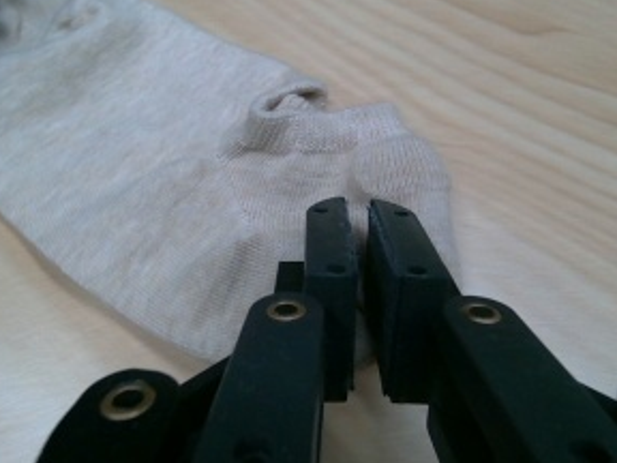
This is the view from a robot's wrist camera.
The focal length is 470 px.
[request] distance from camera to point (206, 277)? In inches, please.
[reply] 3.9
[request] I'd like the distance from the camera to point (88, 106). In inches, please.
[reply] 5.2
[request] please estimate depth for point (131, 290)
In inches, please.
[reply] 3.9
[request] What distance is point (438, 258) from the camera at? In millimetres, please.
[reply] 80
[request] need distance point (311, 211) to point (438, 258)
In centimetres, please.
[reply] 3.0
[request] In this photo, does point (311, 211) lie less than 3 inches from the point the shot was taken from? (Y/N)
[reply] N.
